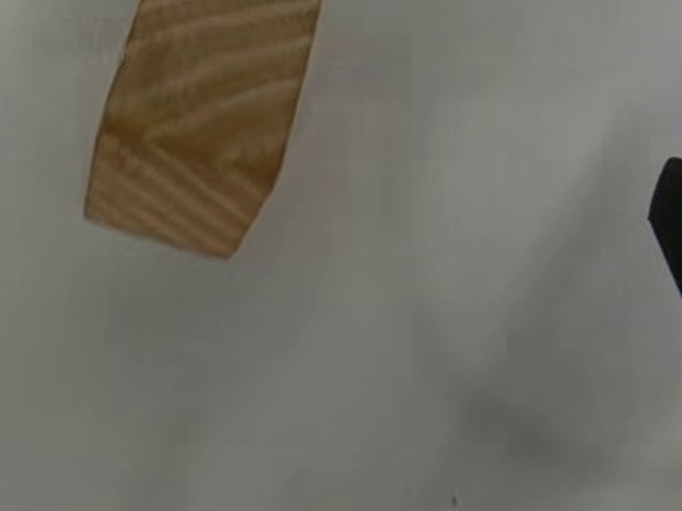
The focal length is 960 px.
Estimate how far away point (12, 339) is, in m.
0.169
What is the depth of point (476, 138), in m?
0.152
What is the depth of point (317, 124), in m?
0.152
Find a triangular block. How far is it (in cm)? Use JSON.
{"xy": [202, 94], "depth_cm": 13.2}
